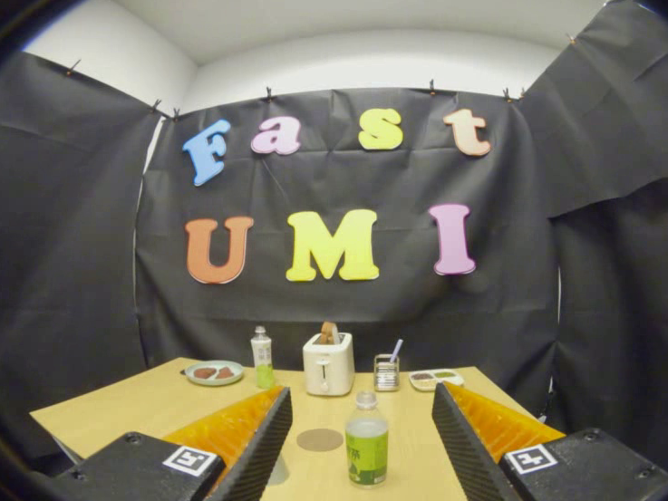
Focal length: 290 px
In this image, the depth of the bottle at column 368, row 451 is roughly 28.7 cm.
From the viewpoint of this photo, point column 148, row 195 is 115.1 cm away.
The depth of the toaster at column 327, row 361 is 70.7 cm.
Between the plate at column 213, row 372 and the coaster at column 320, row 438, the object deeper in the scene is the plate.
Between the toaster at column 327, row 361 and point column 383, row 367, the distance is 17.6 cm.
